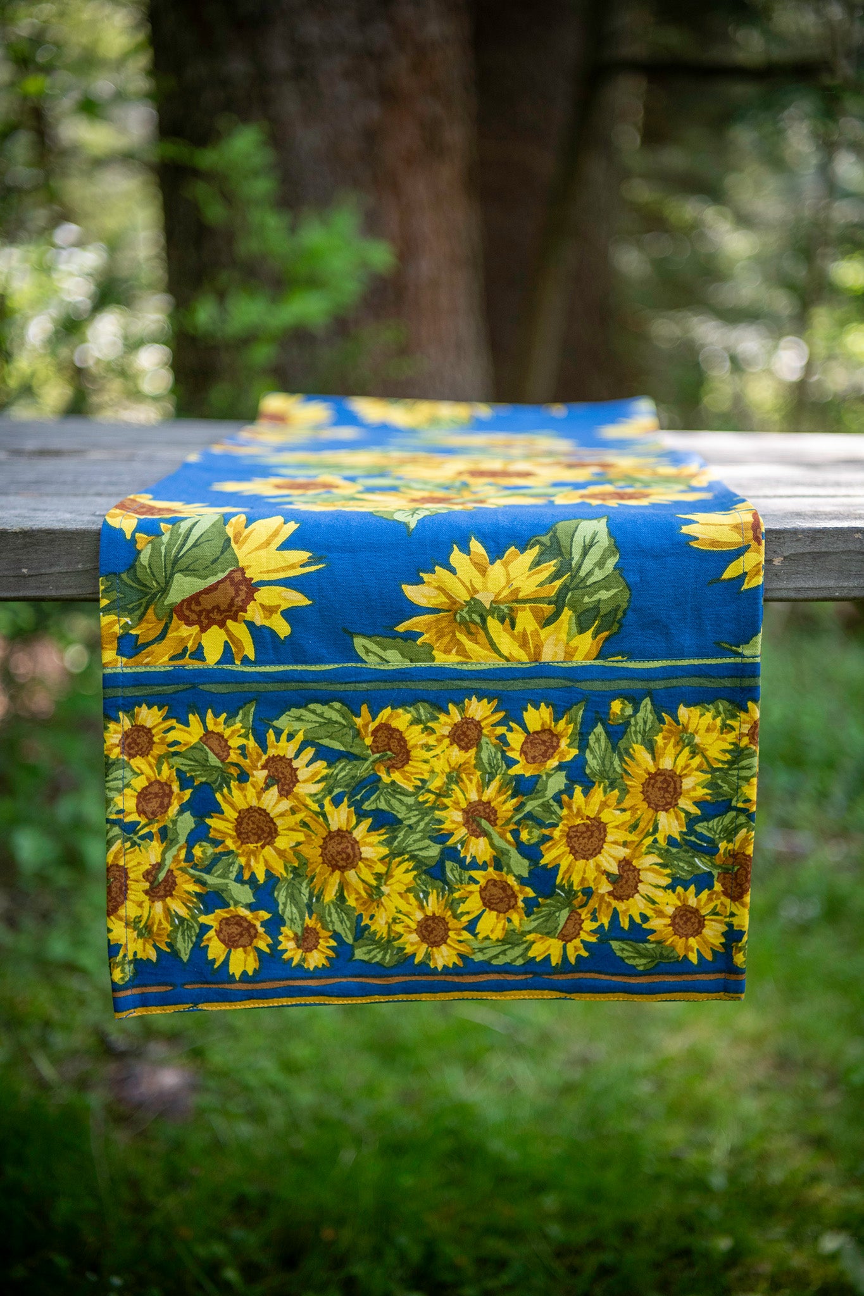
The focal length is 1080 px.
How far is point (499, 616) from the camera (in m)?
0.59
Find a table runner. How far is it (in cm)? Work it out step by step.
Position in the image: (428, 710)
Opposite edges: (106, 762), (754, 659)
Size in pixels = √((754 - 106)² + (762 - 659)²) = 656 px
Real size ≈ 36.5 cm
Distance from the camera = focal length × real size / size in pixels = 1080 × 36.5 / 656 = 60.1 cm
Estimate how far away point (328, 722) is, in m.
0.60
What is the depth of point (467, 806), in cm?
60.5
